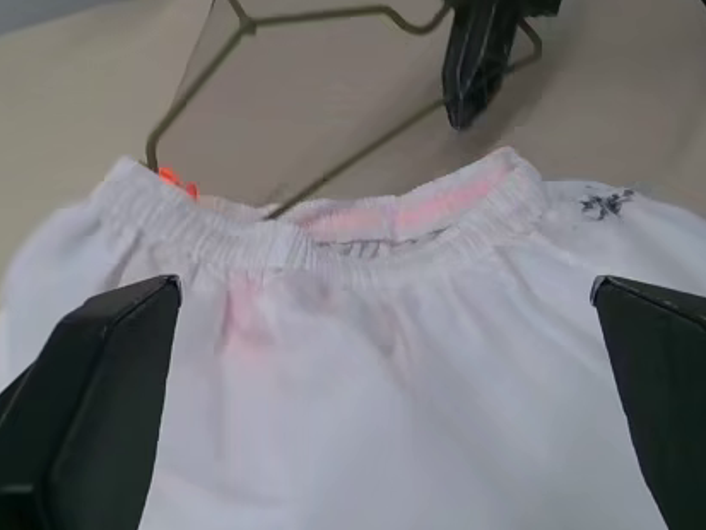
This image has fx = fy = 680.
Seen from the camera, point (657, 24) lies at a depth of 17.1 in.
Ranking point (356, 106) and point (578, 130) by depth, the farther comes out as point (356, 106).
From the look of it, point (453, 286) is 11.9 in from the camera.
Point (375, 238) is at a depth of 13.4 in.
The distance between the lens and point (655, 139) is 14.1 in.
Straight-line distance, point (578, 130) to point (576, 94): 1.4 in.
Along the camera's viewing axis, point (576, 94) is 15.8 in out.
